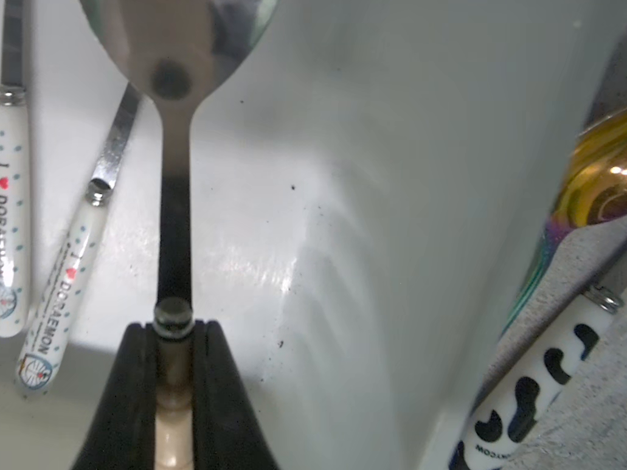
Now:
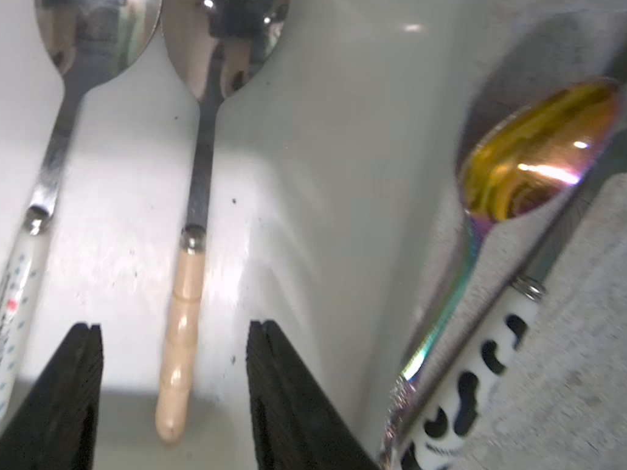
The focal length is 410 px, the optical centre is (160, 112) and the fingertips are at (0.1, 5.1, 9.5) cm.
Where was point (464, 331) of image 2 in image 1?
[526, 336]
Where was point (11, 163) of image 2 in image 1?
[75, 135]
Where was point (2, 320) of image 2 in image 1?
[60, 286]
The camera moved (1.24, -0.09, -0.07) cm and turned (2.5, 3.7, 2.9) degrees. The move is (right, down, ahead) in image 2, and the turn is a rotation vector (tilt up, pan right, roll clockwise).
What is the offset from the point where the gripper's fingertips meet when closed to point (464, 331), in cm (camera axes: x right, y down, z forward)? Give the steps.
In image 1: (526, 336)
Lens distortion: small
With the camera's turn undone = (526, 336) rotated by (-2.5, -3.7, -2.9) degrees = (499, 329)
Shift in x = 499 − 464 = 35 px
Pixels from centre = 499 − 160 = 339 px
Depth = (focal length × move right − pixels from centre × move ahead) / shift = (410 × 1.24 − 339 × (-0.07)) / 35 = (508.4 − (-23.73)) / 35 = 532.13 / 35 = 15.2 cm
Right of the camera ≈ 11.3 cm
Down from the camera ≈ 7.6 cm
From the fingertips = (right, down, depth) − fingertips = (11.3, 7.6, 15.2) − (0.1, 5.1, 9.5) = (11.2, 2.5, 5.7) cm
Between the fingers? no
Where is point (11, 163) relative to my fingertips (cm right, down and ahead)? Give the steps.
In image 1: (75, 135)
Lens distortion: small
With the camera's turn undone = (75, 135) rotated by (-2.5, -3.7, -2.9) degrees = (48, 159)
Shift in x = 48 − 11 = 37 px
Pixels from centre = 48 − 160 = -112 px
Depth = (focal length × move right − pixels from centre × move ahead) / shift = (410 × 1.24 − (-112) × (-0.07)) / 37 = (508.4 − 7.84) / 37 = 500.56 / 37 = 13.5 cm
Right of the camera = (x − centre x) × depth / focal length = (11 − 160) × 13.5 / 410 = -4.9 cm
Down from the camera = (y − centre y) × depth / focal length = (163 − 112) × 13.5 / 410 = 1.7 cm
From the fingertips = (right, down, depth) − fingertips = (-4.9, 1.7, 13.5) − (0.1, 5.1, 9.5) = (-5.0, -3.4, 4.0) cm
Between the fingers? no
